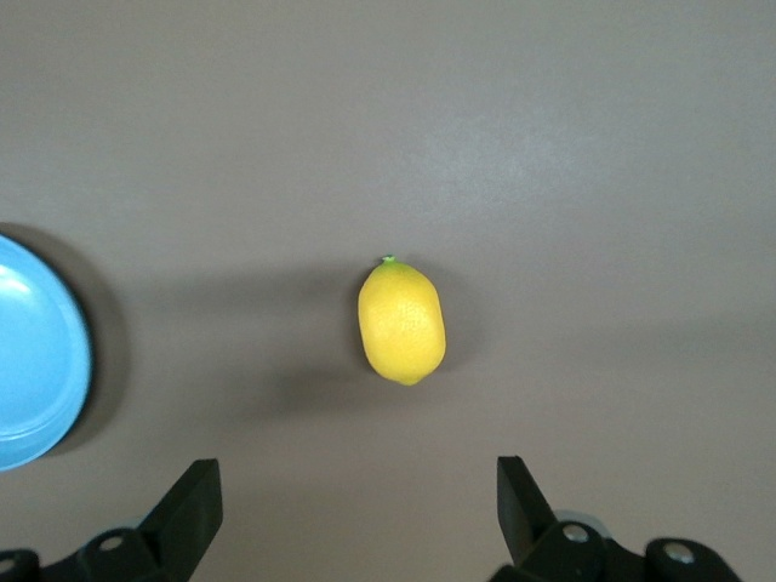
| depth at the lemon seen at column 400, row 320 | 30.8 centimetres |
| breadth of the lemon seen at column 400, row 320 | 5.6 centimetres |
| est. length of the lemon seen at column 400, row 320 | 9.4 centimetres |
